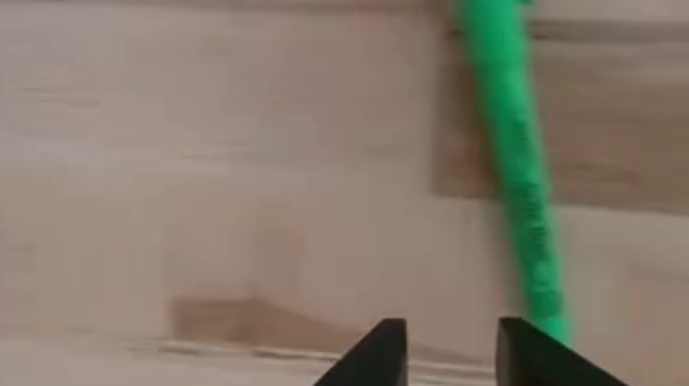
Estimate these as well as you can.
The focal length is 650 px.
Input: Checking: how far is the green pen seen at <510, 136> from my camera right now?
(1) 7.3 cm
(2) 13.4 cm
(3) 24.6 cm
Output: 2
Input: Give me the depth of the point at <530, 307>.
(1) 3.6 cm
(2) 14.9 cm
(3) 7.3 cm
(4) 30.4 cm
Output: 2
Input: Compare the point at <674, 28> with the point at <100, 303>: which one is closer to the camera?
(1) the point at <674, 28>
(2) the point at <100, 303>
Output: 1
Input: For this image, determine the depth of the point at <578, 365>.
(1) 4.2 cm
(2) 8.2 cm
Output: 2
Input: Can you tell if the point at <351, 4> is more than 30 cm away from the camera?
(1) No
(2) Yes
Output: 1
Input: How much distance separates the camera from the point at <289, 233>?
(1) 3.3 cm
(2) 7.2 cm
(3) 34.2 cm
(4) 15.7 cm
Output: 4
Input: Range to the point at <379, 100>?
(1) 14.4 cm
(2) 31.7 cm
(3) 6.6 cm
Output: 1
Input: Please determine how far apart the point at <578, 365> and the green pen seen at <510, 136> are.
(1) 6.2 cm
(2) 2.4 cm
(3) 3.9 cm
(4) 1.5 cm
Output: 1
